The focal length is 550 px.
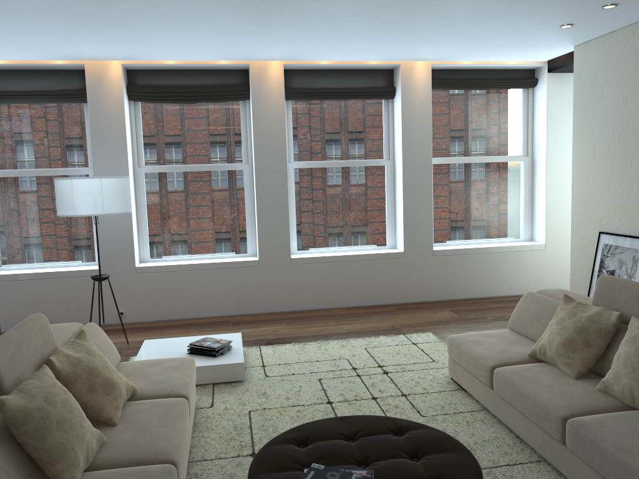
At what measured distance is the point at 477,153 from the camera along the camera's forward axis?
7473 mm

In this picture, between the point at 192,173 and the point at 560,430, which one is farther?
the point at 192,173

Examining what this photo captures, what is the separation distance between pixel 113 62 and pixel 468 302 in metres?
5.14

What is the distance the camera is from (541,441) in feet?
10.1

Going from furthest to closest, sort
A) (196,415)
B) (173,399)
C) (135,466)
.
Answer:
(196,415) → (173,399) → (135,466)

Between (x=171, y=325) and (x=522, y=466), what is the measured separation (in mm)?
4414

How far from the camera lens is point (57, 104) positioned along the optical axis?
21.5 feet

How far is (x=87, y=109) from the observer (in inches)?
259

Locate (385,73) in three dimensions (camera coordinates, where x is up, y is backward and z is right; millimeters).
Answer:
(2124, -7069, 849)

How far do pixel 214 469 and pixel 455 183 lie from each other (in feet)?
17.5

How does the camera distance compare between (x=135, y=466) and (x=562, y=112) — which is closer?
(x=135, y=466)

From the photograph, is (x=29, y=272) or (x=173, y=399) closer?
(x=173, y=399)

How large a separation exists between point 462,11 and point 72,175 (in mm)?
4739

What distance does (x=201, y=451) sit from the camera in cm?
335

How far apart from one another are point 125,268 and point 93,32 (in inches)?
106

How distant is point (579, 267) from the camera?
6220 millimetres

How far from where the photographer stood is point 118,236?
6.45 meters

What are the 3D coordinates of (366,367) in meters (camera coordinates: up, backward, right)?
(-1.09, -4.75, 0.40)

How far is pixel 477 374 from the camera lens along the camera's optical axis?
3836 millimetres

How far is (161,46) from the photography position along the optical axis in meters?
5.50

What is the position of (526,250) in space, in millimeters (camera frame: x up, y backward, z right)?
(-145, -7336, 2751)

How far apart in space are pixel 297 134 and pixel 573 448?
513 cm

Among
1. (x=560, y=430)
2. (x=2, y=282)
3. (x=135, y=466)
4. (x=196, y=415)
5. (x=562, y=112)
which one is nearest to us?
(x=135, y=466)
